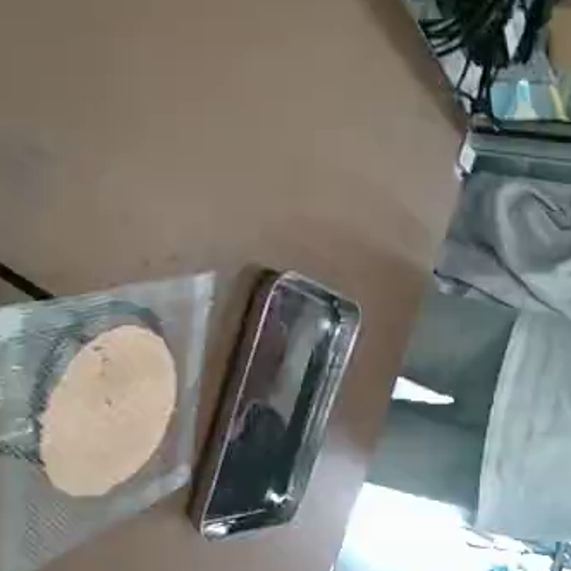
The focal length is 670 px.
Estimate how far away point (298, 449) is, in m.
0.762
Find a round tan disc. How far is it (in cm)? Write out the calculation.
Location: (112, 401)
Opposite edges: (61, 488), (155, 336)
Span in the image = sqrt((155 - 61)^2 + (488 - 336)^2) = 179 px
Actual span ≈ 8.1 cm
Depth = focal length * actual span / span in the image = 670 * 8.1 / 179 = 30.3 cm
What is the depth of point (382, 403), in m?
0.942
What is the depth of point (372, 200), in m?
0.733
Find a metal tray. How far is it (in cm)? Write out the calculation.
Location: (264, 444)
Opposite edges: (236, 533), (315, 282)
Span in the image = sqrt((315 - 236)^2 + (533 - 282)^2) = 263 px
Actual span ≈ 26.7 cm
Depth = focal length * actual span / span in the image = 670 * 26.7 / 263 = 68.0 cm
